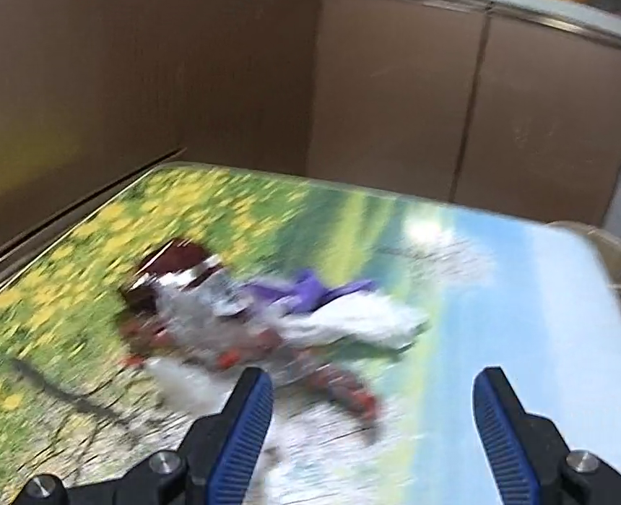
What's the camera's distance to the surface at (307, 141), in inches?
51.1 inches
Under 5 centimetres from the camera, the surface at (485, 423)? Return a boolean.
false
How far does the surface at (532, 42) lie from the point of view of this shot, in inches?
36.5 inches
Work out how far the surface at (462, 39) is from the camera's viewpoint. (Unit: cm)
99.9 centimetres
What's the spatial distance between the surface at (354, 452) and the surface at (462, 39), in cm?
107.0 centimetres
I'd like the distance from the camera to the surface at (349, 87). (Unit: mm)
1182 millimetres
